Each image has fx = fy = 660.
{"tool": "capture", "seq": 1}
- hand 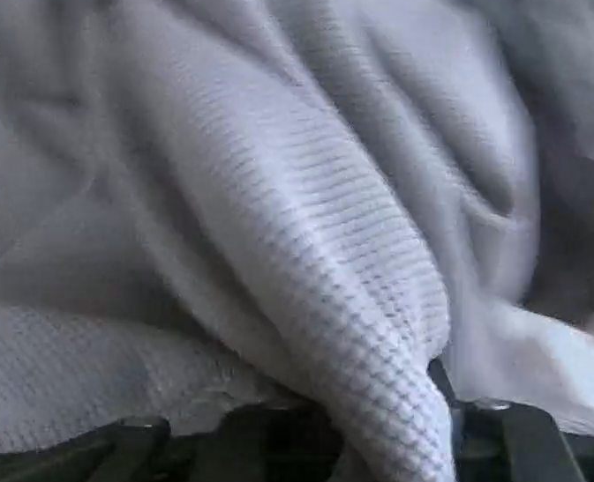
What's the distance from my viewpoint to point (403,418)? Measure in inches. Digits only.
4
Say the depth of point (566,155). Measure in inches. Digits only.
11
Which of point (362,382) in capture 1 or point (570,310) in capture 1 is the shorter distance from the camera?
point (362,382) in capture 1
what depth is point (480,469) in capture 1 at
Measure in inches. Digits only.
4
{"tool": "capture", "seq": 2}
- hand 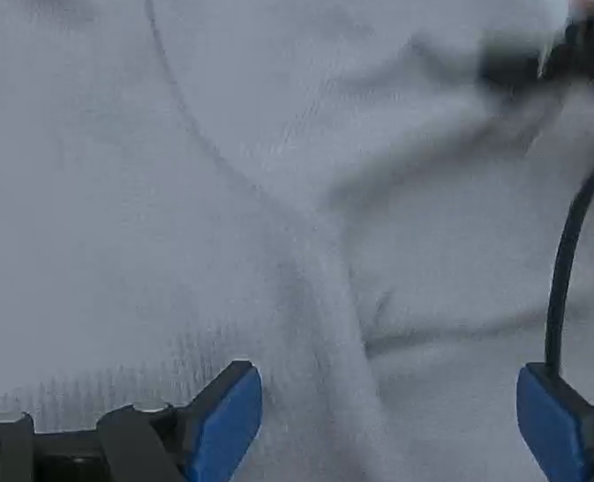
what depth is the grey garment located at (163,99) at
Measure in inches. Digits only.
9
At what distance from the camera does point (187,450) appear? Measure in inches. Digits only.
4
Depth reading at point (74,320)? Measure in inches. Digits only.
7
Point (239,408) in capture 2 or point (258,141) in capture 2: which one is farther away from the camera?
point (258,141) in capture 2
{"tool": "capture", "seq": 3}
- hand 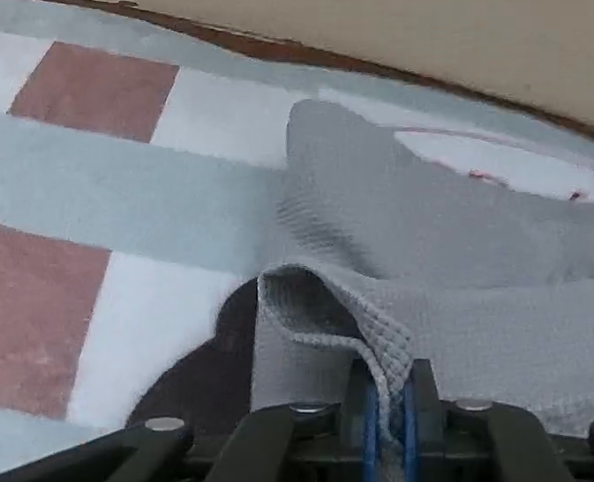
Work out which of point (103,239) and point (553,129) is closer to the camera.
point (103,239)
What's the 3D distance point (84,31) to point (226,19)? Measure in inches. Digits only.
3
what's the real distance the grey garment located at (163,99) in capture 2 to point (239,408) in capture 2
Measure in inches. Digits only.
5
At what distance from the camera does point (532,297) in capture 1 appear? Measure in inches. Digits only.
12
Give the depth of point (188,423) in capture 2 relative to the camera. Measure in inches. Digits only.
4
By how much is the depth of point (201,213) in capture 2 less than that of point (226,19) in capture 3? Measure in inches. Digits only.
6
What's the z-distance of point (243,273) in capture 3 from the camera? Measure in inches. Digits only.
10
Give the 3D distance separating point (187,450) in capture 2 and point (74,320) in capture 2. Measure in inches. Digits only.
3
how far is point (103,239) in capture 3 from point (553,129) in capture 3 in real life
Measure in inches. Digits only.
11
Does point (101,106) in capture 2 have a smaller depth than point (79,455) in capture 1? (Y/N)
N
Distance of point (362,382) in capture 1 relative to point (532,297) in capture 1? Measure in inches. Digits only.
10
